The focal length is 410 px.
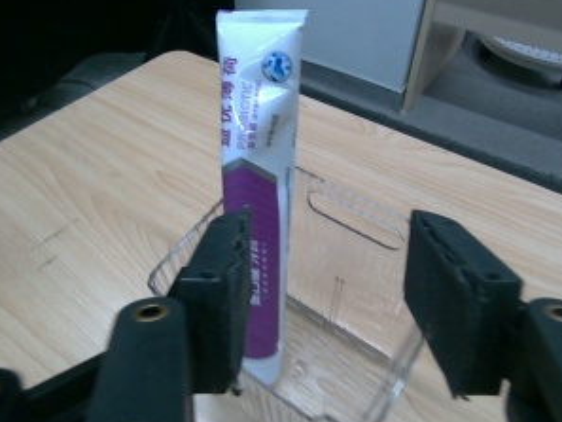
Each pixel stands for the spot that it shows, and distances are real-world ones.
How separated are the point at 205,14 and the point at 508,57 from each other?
3.712 feet

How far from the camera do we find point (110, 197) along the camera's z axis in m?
0.360

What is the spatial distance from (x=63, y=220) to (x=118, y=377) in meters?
0.330

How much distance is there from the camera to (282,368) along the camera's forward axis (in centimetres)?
25.6

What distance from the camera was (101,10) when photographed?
4.388 feet

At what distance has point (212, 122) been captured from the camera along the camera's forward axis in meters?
0.432

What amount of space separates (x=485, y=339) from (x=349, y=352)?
20.5 centimetres

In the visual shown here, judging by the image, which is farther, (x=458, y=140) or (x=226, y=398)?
(x=458, y=140)

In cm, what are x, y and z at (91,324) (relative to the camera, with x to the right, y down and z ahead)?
(-12.7, 7.7, 28.0)

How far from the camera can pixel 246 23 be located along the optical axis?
16.1 cm

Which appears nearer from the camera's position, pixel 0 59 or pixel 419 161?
pixel 419 161

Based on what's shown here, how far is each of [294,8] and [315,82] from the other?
263 millimetres

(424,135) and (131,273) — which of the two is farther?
(424,135)

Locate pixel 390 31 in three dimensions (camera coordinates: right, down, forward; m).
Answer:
(0.352, -0.575, 1.305)

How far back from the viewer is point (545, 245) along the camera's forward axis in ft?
1.040

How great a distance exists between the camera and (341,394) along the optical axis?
24.3 centimetres

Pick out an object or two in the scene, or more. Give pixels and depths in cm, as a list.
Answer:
- tube [258, 169]: 18.8 cm

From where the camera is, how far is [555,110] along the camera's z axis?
4.737 feet
